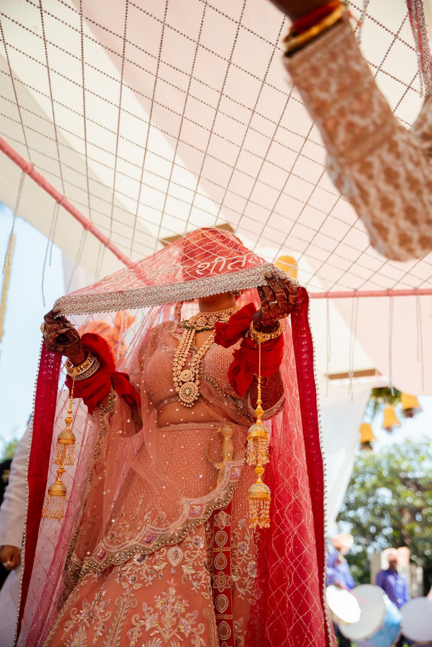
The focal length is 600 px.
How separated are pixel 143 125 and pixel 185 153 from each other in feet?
0.90

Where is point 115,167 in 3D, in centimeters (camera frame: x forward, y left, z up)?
(294, 49, 77)

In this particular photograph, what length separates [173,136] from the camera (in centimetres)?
271

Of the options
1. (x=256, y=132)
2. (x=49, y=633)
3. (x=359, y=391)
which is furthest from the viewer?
(x=359, y=391)

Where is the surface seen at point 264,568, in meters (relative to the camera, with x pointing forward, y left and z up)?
(2.04, -0.17, -0.84)

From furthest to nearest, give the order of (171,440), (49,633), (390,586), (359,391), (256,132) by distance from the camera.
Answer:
(390,586), (359,391), (256,132), (171,440), (49,633)

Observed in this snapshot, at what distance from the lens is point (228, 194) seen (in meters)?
3.29

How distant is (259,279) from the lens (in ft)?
6.21

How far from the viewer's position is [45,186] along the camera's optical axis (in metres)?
2.70

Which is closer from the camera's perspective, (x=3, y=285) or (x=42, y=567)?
(x=42, y=567)

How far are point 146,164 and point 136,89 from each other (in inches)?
21.7

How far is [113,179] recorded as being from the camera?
3111mm

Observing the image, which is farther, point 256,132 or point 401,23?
point 256,132

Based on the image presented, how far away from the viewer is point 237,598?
1.96 meters

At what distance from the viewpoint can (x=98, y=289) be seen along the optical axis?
2.26 meters

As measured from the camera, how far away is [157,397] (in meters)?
2.29

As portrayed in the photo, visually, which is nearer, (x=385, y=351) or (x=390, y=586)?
(x=385, y=351)

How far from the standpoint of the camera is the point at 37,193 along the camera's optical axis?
3.92 metres

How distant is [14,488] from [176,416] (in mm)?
1289

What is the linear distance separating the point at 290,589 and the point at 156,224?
212cm

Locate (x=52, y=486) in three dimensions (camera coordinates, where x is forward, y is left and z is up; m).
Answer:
(2.06, 0.57, -0.57)

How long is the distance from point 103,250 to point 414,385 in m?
2.27

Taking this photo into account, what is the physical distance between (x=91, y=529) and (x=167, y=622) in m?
0.57
